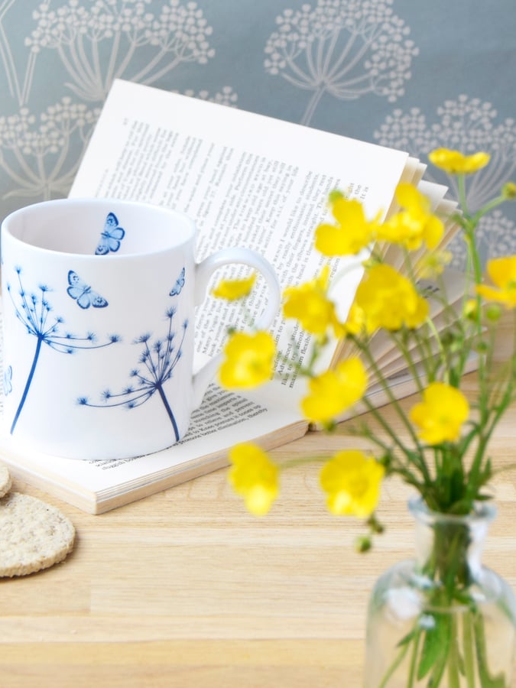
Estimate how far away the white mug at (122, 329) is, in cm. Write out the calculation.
Opposite edges: (1, 305), (279, 305)
Actual span ≈ 11.0 cm
Span in the image = 279 - 1 = 278 px
Focal length ≈ 1970 px
Distance = focal length × actual span / span in the image = 1970 × 11.0 / 278 = 77.9 cm
